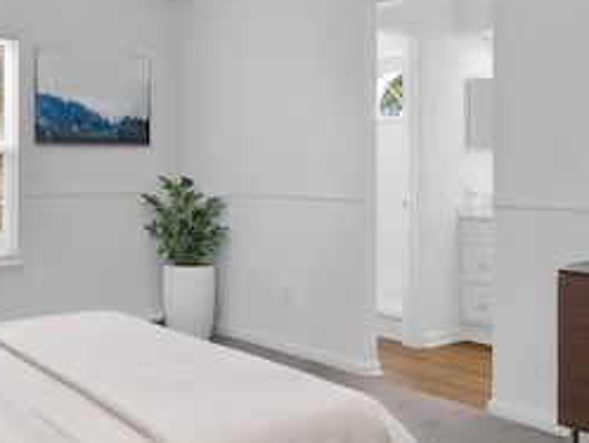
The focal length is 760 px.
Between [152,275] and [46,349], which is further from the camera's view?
[152,275]

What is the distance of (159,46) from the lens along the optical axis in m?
5.66

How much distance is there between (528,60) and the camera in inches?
147

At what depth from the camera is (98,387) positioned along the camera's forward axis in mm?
2161

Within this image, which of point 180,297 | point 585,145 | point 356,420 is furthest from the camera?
point 180,297

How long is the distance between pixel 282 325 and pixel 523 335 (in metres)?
1.74

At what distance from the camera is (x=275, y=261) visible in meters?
5.17

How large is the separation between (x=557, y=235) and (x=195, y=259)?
256cm

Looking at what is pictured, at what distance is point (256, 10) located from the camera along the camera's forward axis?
5127mm

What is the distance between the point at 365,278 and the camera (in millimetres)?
4646

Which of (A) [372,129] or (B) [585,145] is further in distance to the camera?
(A) [372,129]

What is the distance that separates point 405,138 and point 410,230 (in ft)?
2.07

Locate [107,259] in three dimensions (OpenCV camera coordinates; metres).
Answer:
(-1.36, 0.27, 5.42)

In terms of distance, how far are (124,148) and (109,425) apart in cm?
381

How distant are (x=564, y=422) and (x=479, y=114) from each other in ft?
9.30

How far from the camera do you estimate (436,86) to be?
5.39m

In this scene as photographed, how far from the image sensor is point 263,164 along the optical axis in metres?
5.18

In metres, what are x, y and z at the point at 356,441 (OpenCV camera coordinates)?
(0.15, 0.58, 2.12)

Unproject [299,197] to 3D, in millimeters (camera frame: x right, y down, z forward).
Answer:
(14, -161, 4954)

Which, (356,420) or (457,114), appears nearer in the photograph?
(356,420)

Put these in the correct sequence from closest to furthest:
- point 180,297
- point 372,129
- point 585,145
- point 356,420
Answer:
point 356,420
point 585,145
point 372,129
point 180,297

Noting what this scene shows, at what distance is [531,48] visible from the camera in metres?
3.72

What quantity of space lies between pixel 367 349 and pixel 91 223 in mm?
2105
